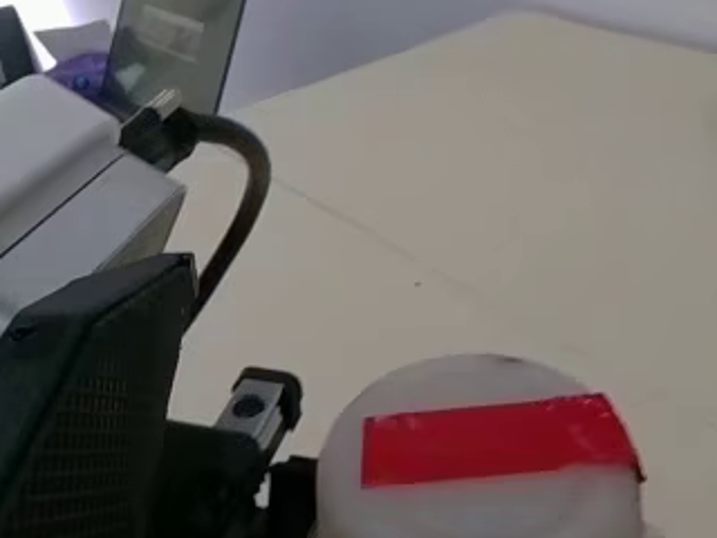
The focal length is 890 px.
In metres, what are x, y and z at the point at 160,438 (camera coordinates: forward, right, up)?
(0.095, -0.021, -0.018)

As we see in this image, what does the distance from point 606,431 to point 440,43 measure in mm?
749

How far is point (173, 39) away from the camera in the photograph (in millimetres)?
860

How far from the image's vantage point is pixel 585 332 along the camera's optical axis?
415mm

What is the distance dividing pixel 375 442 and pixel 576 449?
2.2cm

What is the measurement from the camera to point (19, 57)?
4.481ft

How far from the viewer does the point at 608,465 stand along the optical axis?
0.293 feet

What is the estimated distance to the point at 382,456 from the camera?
0.10 m

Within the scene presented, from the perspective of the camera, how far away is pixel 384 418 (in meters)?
0.10

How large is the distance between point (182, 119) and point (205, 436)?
2.07 inches

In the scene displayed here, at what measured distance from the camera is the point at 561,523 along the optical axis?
0.09 meters

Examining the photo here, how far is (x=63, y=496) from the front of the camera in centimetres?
7.1

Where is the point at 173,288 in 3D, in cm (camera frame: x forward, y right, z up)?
(10.6, -2.2, -0.2)

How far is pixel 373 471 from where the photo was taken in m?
0.10

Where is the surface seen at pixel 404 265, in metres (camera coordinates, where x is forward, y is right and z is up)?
(0.489, 0.027, 0.002)

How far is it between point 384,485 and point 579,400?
0.076 feet
